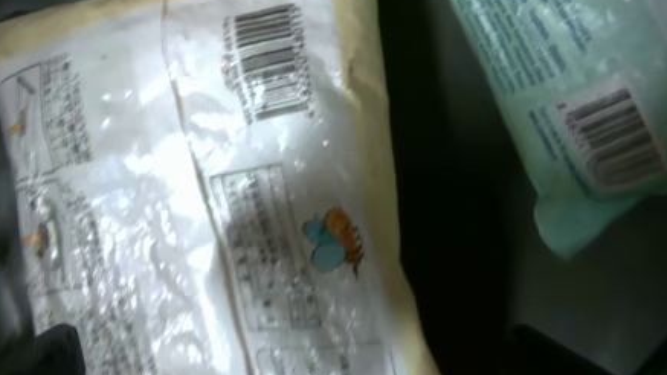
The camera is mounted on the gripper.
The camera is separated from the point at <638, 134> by 119 mm.
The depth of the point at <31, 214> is 128 mm.
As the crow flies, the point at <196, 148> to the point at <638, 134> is 102 mm.
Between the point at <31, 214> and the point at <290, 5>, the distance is 90 mm.
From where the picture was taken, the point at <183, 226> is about 118 mm away.
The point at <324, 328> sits 115 mm from the camera.
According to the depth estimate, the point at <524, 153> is 132 mm from the camera.
